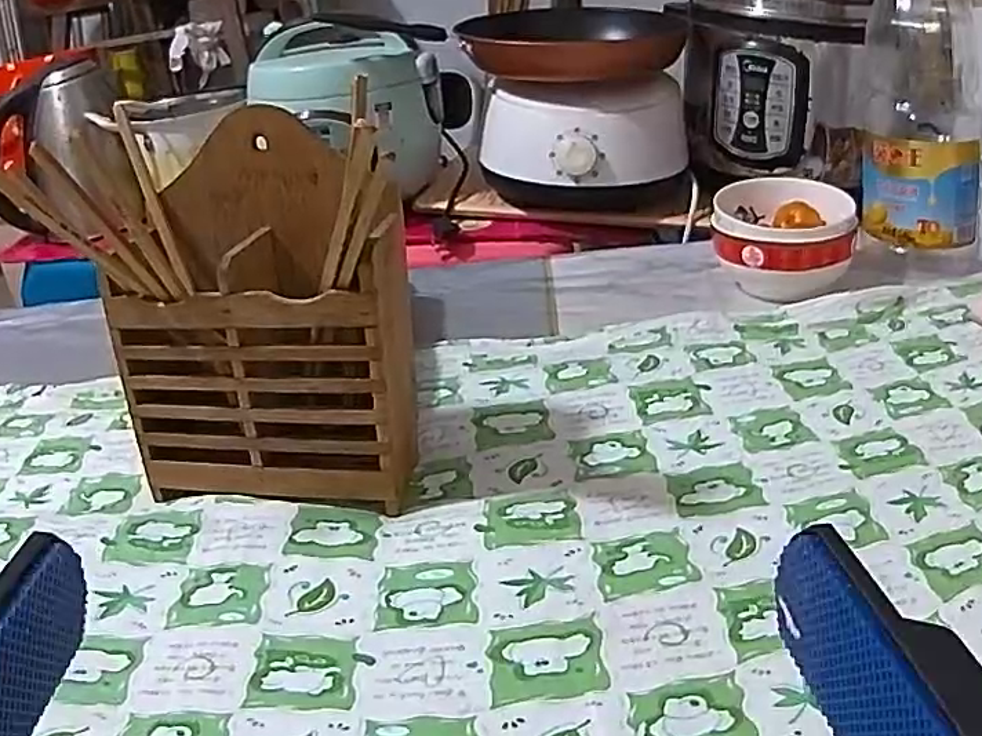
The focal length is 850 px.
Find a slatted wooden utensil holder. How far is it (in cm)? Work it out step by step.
Position in the image: (272, 382)
Opposite edges: (259, 108), (259, 495)
Apparent span = 495 − 108 = 387 px
Real span ≈ 19.9 cm
Depth = focal length × real span / apparent span = 850 × 19.9 / 387 = 43.7 cm
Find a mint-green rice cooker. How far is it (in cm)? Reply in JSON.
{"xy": [302, 72], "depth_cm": 84.9}
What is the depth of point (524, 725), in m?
0.270
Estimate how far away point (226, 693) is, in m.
0.296
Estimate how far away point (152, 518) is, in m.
0.411
